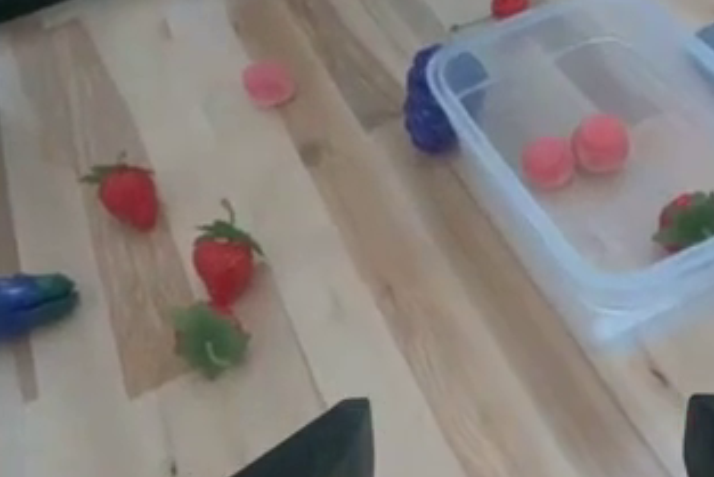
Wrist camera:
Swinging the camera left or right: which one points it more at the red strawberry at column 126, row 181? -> left
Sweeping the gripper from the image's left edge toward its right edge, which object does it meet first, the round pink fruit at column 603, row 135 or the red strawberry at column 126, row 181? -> the red strawberry
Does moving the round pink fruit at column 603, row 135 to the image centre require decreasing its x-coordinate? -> yes
